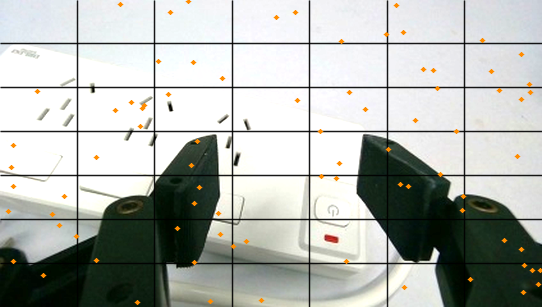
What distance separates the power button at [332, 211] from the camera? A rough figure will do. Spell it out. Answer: thirteen centimetres
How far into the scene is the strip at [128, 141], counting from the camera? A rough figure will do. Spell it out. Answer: fourteen centimetres
